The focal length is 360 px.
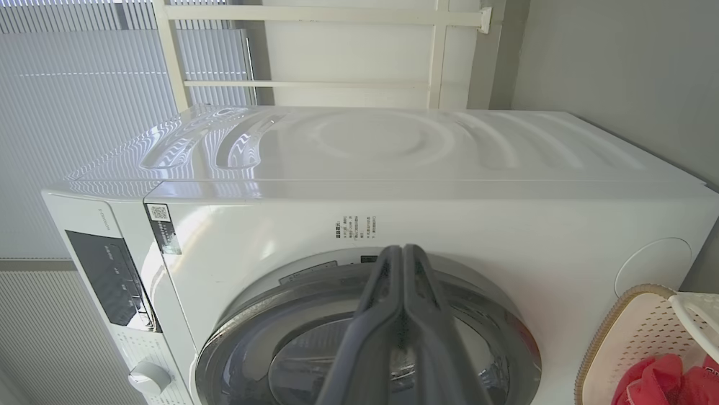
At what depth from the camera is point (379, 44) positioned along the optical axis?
1.043m

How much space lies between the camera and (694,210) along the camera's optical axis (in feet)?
1.198

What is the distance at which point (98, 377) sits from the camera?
177.6 cm

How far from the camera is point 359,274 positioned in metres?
0.361

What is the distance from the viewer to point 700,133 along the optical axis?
420mm

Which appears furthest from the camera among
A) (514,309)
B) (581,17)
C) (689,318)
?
(581,17)

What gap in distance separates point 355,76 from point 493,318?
89.3 centimetres

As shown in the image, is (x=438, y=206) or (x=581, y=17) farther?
(x=581, y=17)

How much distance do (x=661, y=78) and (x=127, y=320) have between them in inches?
32.66

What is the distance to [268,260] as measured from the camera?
0.407 metres

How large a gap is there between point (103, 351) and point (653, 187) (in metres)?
2.097

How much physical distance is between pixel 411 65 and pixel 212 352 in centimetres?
93.6

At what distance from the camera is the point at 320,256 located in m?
0.399

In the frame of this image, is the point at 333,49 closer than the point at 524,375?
No

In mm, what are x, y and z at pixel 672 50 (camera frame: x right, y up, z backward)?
(462, 225, -466)

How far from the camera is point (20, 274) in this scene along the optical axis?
1.460 metres

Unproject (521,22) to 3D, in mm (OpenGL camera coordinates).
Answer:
(443, 490, -912)

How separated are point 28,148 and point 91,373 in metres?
1.133

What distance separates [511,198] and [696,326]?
0.205 meters

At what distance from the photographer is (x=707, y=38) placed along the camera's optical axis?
0.406 m

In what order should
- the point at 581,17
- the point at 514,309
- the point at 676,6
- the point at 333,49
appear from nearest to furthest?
the point at 514,309, the point at 676,6, the point at 581,17, the point at 333,49

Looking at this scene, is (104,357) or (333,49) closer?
(333,49)

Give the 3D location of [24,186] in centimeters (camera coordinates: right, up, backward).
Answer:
(-119.2, 5.8, -131.6)
